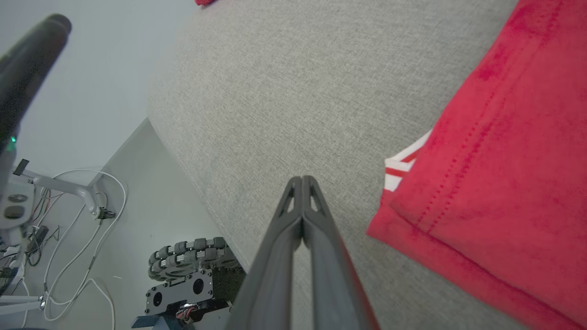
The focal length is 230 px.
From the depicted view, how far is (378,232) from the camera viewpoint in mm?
120

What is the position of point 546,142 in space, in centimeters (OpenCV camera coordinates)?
(11.5, -1.0, 9.7)

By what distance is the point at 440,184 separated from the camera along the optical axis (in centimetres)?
11.0

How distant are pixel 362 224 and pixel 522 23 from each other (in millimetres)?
142

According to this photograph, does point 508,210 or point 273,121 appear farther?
point 273,121

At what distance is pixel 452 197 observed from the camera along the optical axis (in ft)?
0.35

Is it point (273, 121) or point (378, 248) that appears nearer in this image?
point (378, 248)

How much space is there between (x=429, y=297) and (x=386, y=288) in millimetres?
19

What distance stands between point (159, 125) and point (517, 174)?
0.33 metres

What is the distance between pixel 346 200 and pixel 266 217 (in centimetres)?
5.8

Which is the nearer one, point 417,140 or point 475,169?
point 475,169

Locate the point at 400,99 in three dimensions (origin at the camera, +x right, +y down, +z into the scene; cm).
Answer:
(6.7, -4.1, 14.1)

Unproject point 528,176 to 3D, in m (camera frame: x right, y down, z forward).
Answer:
(0.105, 0.005, 0.097)

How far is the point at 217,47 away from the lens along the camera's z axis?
0.905ft

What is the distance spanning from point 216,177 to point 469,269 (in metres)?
0.18

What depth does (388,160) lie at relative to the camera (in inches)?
5.12

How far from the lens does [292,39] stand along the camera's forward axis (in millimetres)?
214

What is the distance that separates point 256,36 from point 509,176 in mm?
247

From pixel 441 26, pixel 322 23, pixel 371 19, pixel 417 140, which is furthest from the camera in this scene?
pixel 322 23

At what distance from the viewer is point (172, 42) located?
0.36 m

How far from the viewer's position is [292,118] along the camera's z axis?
177 mm

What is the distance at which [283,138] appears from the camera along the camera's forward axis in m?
0.17

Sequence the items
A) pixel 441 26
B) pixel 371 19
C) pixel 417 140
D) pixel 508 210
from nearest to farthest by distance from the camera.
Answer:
pixel 508 210 < pixel 417 140 < pixel 441 26 < pixel 371 19
